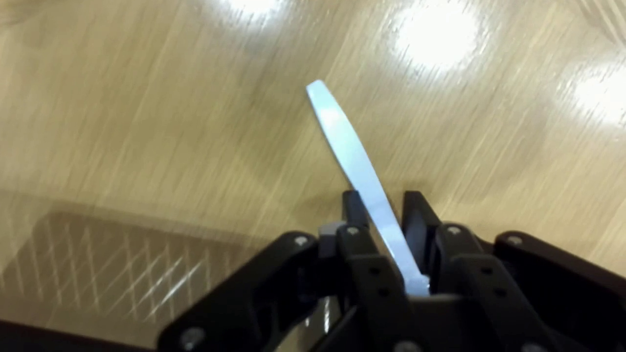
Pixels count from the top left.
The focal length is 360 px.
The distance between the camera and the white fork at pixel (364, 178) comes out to 17.1 centimeters.
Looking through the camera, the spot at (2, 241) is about 18.5 centimeters away.
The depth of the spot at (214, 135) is 17.3 centimeters.
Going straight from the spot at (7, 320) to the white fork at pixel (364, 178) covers 20.4 centimeters.
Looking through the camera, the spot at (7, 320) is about 19.2 centimeters away.
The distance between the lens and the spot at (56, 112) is 17.4 centimeters.
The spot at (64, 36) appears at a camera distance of 16.8 centimeters.
